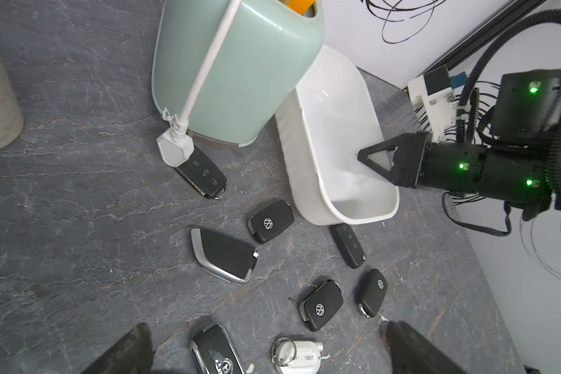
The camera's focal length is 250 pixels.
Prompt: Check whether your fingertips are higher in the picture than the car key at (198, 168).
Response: no

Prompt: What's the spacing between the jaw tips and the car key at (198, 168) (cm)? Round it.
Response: 21

